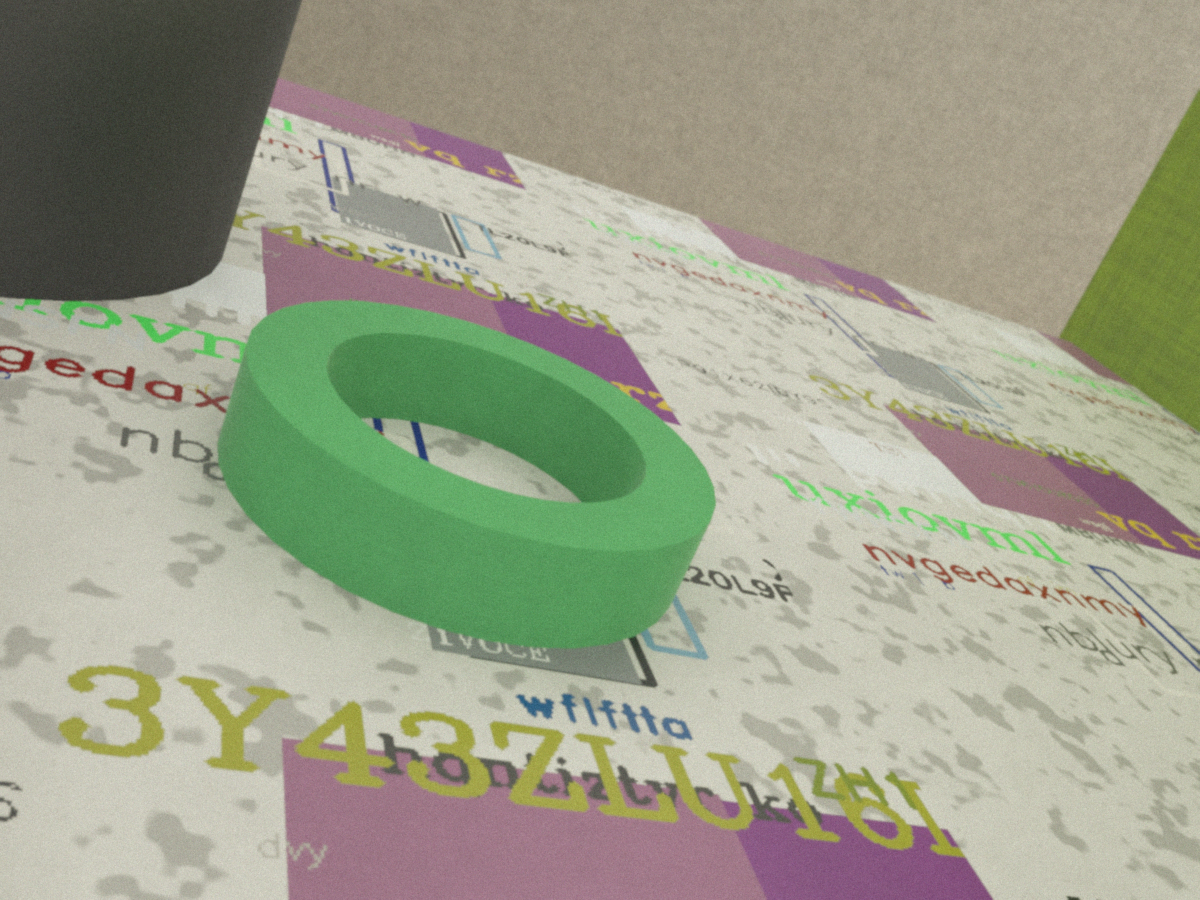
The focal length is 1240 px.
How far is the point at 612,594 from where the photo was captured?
0.820ft

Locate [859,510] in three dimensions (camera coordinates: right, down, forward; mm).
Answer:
(81, 19, 386)

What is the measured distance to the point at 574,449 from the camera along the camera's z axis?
31.6cm

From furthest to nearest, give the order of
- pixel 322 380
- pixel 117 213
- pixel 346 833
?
1. pixel 117 213
2. pixel 322 380
3. pixel 346 833

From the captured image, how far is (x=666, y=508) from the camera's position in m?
0.27

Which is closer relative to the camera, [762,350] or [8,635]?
[8,635]

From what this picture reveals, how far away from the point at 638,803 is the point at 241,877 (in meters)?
0.07

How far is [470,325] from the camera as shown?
32.7 cm

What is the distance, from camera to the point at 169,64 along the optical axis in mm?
290

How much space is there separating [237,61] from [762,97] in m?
2.82

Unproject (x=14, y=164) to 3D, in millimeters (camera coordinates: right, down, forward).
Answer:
(-132, -64, 279)

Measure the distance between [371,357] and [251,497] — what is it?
63 millimetres

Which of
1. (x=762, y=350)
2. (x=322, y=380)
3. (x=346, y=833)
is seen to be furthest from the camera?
(x=762, y=350)

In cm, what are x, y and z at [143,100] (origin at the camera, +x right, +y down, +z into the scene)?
(-10.7, -8.2, 29.0)

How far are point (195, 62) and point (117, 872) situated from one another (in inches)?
7.99

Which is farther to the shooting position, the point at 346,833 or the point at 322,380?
the point at 322,380

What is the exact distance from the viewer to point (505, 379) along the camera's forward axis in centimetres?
31.8

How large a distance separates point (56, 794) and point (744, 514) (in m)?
0.21

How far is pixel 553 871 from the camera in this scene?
0.631 ft

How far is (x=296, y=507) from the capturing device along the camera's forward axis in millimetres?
240

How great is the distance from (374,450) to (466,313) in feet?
0.57

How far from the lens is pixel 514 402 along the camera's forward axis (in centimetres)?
32.0

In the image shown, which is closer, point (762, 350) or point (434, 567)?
point (434, 567)
